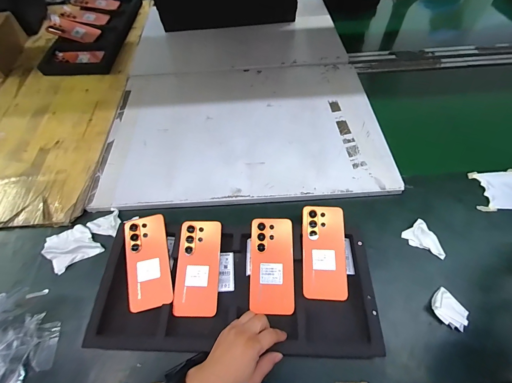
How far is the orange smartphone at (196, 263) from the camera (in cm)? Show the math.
Opposite edges: (200, 221), (194, 317)
Real size across the view ≈ 17.9 cm
Apparent size = √((200 - 194)² + (317 - 221)²) = 96 px
Focal length ≈ 260 px
Distance = focal length · real size / apparent size = 260 · 17.9 / 96 = 48.5 cm
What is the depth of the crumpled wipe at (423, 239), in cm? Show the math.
Opposite edges: (413, 223), (443, 259)
Real size across the view ≈ 9.6 cm
Apparent size = √((443 - 413)² + (259 - 223)²) = 47 px
Distance = focal length · real size / apparent size = 260 · 9.6 / 47 = 53.1 cm
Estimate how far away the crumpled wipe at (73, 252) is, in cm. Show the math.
Opposite edges: (46, 258), (91, 234)
Real size across the view ≈ 10.2 cm
Apparent size = √((91 - 46)² + (258 - 234)²) = 51 px
Distance = focal length · real size / apparent size = 260 · 10.2 / 51 = 52.0 cm
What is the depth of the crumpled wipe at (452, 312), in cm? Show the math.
Opposite edges: (434, 292), (466, 326)
Real size across the view ≈ 8.2 cm
Apparent size = √((466 - 434)² + (326 - 292)²) = 47 px
Distance = focal length · real size / apparent size = 260 · 8.2 / 47 = 45.4 cm
